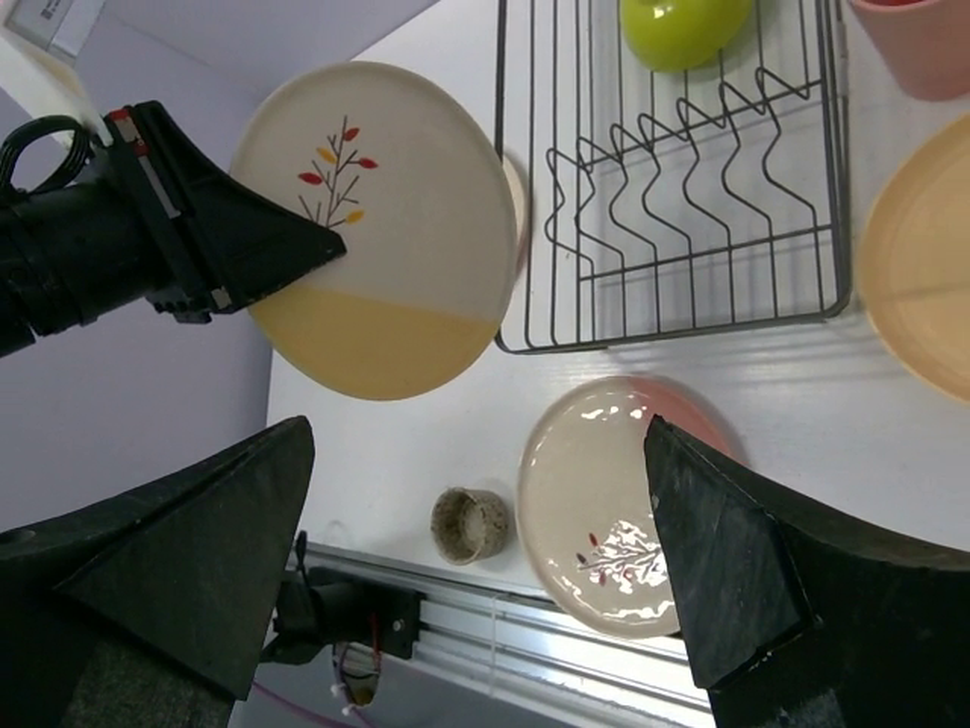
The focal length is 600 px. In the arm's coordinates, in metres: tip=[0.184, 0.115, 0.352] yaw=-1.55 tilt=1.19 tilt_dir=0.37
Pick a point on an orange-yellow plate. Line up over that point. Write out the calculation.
Orange-yellow plate: at (914, 254)
Spot straight below the gripper: (824, 458)
Gap right in the image ~ 0.067 m
Gap up in the image ~ 0.129 m
Image right, in the arm's axes = (cos(yaw), sin(yaw)) = (cos(-1.55), sin(-1.55)) = (0.021, -1.000)
Image up, in the arm's axes = (-sin(yaw), cos(yaw)) = (1.000, 0.021)
Move = gap right * image right + gap up * image up = 0.067 * (0.021, -1.000) + 0.129 * (1.000, 0.021) = (0.130, -0.064) m
New position = tip + move = (0.184, 0.115) + (0.130, -0.064) = (0.314, 0.051) m
Distance to move = sqrt(0.130**2 + (-0.064)**2) = 0.145 m
Lined up before moving (within 0.02 m)? 0.145 >= 0.02, so no
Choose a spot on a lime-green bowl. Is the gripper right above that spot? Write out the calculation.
Lime-green bowl: at (672, 34)
Spot straight below the gripper: (824, 458)
Gap right in the image ~ -0.065 m
Gap up in the image ~ 0.329 m
Image right, in the arm's axes = (cos(yaw), sin(yaw)) = (cos(-1.55), sin(-1.55)) = (0.021, -1.000)
Image up, in the arm's axes = (-sin(yaw), cos(yaw)) = (1.000, 0.021)
Move = gap right * image right + gap up * image up = -0.065 * (0.021, -1.000) + 0.329 * (1.000, 0.021) = (0.328, 0.072) m
New position = tip + move = (0.184, 0.115) + (0.328, 0.072) = (0.512, 0.187) m
Distance to move = sqrt(0.328**2 + 0.072**2) = 0.336 m
Lined up (within 0.02 m)? 0.336 >= 0.02, so no
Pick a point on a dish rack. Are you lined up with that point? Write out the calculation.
Dish rack: at (688, 211)
Spot straight below the gripper: (824, 458)
Gap right in the image ~ -0.083 m
Gap up in the image ~ 0.203 m
Image right, in the arm's axes = (cos(yaw), sin(yaw)) = (cos(-1.55), sin(-1.55)) = (0.021, -1.000)
Image up, in the arm's axes = (-sin(yaw), cos(yaw)) = (1.000, 0.021)
Move = gap right * image right + gap up * image up = -0.083 * (0.021, -1.000) + 0.203 * (1.000, 0.021) = (0.201, 0.087) m
New position = tip + move = (0.184, 0.115) + (0.201, 0.087) = (0.385, 0.202) m
Distance to move = sqrt(0.201**2 + 0.087**2) = 0.219 m
Lined up (within 0.02 m)? 0.219 >= 0.02, so no
